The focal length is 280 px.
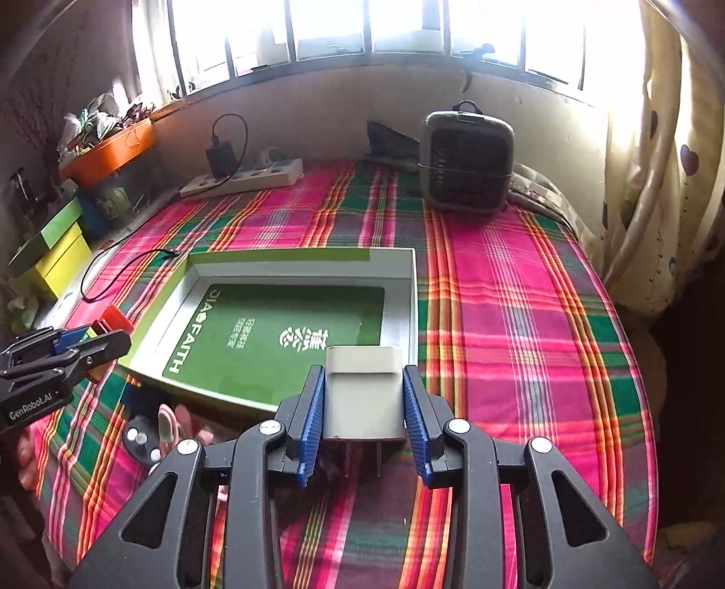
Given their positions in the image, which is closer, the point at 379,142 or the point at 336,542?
the point at 336,542

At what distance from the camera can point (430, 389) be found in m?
0.184

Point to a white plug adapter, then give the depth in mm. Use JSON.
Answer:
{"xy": [364, 398], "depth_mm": 107}

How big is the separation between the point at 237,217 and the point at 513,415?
0.409m

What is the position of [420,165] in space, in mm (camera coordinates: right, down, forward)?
(75, -173, 312)

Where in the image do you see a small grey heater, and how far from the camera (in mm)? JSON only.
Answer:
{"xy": [466, 163], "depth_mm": 283}

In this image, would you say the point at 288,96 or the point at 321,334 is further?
the point at 288,96

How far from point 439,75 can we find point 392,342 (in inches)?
17.90

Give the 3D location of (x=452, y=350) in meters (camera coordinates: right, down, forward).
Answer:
(0.071, 0.035, 0.204)

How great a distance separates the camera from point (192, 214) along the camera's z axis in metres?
0.414

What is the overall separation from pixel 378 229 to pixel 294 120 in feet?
1.069

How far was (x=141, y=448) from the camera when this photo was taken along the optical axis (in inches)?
5.40

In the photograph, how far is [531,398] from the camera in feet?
0.556

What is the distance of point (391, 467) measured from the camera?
151 millimetres

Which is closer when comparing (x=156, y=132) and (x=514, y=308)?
(x=514, y=308)

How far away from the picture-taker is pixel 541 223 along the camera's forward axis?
0.326 m

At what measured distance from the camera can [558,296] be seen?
0.764 ft

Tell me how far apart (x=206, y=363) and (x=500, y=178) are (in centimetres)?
36.8

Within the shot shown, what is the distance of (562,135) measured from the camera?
0.353 metres
